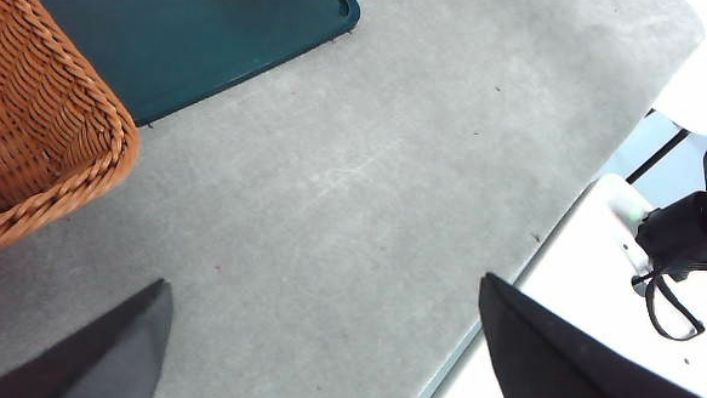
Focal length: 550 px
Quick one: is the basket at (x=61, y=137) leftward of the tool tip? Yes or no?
Yes.
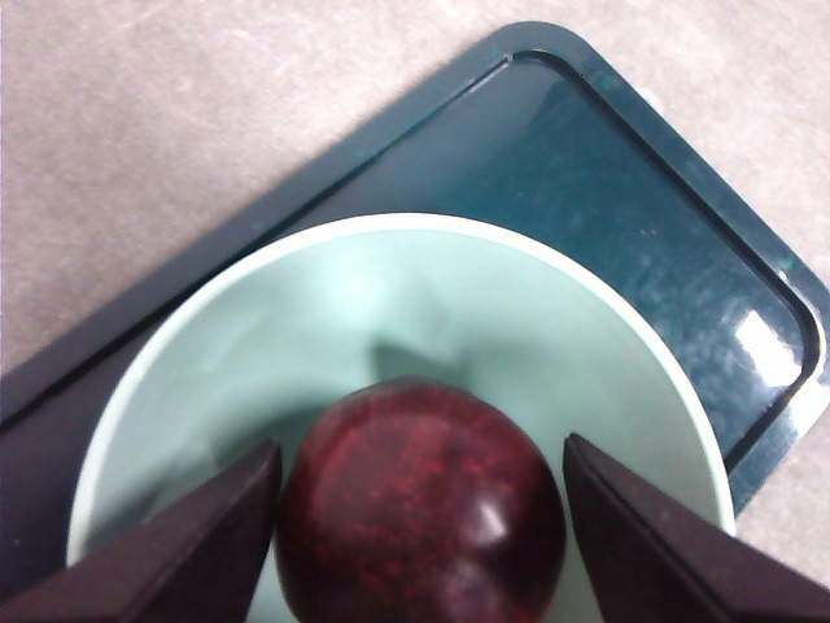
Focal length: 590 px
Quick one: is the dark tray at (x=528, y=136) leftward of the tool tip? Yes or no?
No.
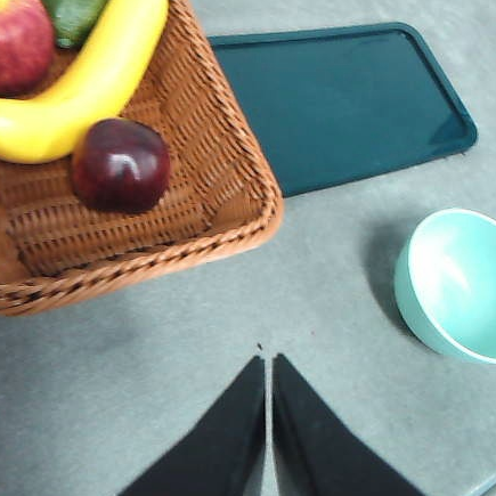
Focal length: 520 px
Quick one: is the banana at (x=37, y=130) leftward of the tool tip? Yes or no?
Yes.
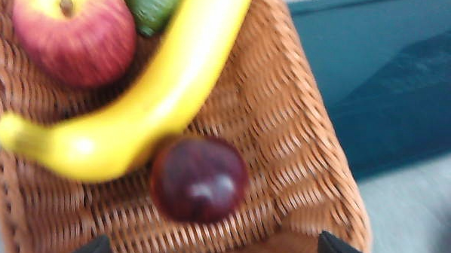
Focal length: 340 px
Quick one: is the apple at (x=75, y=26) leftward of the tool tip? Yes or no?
Yes.
